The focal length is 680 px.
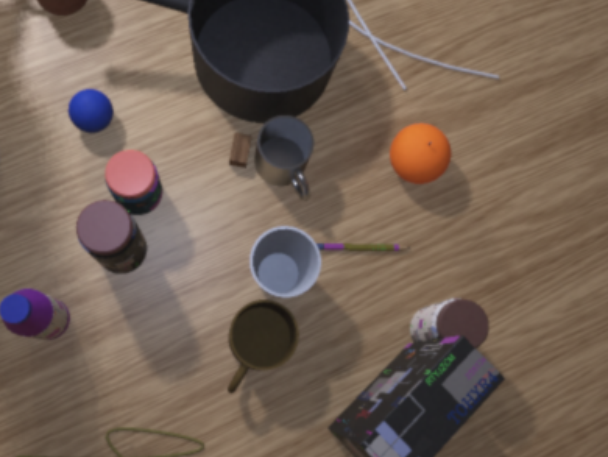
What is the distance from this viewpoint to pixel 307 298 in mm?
888

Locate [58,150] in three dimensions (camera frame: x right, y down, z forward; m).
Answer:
(-0.323, -0.103, 0.887)

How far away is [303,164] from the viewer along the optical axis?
33.28 inches

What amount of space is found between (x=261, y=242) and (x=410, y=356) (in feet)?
0.730

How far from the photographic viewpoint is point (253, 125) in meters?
0.927

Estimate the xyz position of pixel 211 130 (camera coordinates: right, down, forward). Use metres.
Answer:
(-0.126, -0.133, 0.919)

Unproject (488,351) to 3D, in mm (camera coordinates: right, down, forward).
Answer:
(241, 161, 904)

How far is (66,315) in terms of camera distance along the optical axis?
82.5 centimetres

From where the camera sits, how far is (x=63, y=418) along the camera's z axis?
2.694 ft

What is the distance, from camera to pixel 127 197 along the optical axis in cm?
79.5

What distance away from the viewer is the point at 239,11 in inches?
37.60

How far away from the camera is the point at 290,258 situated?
2.928ft

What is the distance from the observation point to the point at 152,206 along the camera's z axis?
0.862m
